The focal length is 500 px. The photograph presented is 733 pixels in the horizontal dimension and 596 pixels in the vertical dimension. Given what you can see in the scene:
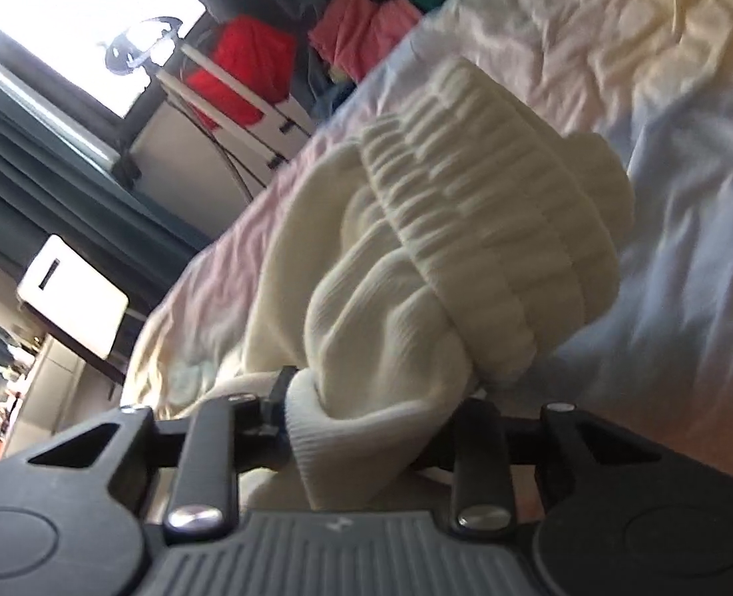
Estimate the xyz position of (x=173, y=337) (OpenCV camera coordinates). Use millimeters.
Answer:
(-288, 62, 707)

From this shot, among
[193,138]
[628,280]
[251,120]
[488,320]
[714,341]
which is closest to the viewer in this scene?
[488,320]

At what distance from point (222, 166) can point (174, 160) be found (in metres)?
0.207

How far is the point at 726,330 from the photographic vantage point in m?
0.194

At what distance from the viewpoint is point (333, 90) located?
57.40 inches

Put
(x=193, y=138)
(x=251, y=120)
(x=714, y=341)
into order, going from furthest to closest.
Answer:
(x=193, y=138)
(x=251, y=120)
(x=714, y=341)

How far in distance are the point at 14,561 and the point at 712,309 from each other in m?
0.272

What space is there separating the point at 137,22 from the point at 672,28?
4.405 ft

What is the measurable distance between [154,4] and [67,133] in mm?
638

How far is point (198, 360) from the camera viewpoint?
0.644 metres

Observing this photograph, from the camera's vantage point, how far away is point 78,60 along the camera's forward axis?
5.310ft

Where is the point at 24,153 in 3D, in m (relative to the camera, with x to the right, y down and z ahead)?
(-1.397, -0.572, 1.630)

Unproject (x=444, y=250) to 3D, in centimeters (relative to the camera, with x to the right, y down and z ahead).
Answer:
(1.4, -0.9, 9.1)

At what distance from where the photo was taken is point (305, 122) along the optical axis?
5.117ft

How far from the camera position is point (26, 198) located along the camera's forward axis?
1768mm

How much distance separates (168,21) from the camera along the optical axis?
1.238 m

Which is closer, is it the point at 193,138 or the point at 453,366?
the point at 453,366

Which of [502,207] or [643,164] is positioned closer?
[502,207]

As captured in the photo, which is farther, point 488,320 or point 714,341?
point 714,341

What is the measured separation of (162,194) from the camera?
1.919 metres

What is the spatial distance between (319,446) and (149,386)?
671mm

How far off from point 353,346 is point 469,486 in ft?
0.135

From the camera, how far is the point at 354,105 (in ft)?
2.247
